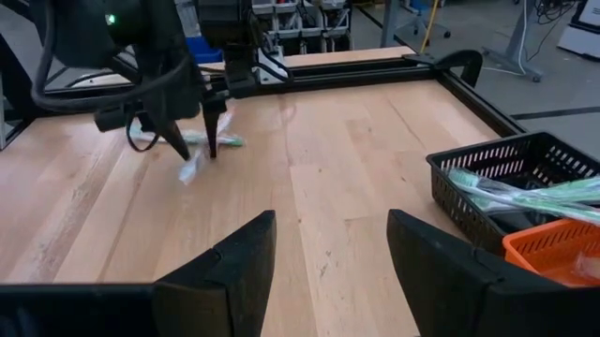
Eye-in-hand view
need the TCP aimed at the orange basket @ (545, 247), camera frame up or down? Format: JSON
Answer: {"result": "down"}
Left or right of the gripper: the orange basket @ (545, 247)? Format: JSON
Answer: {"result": "right"}
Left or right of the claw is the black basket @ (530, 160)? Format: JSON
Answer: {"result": "right"}
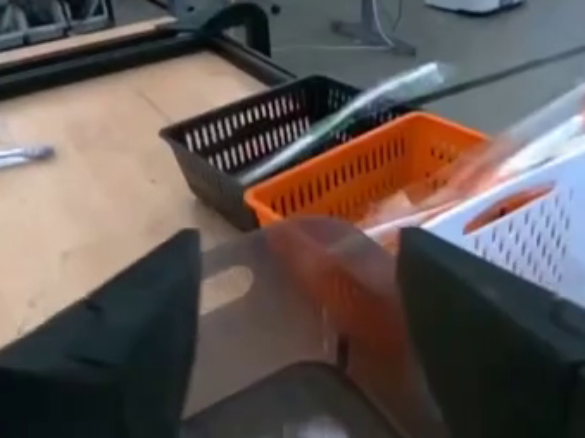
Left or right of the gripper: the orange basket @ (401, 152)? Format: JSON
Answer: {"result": "right"}
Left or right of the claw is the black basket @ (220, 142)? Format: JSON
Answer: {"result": "left"}
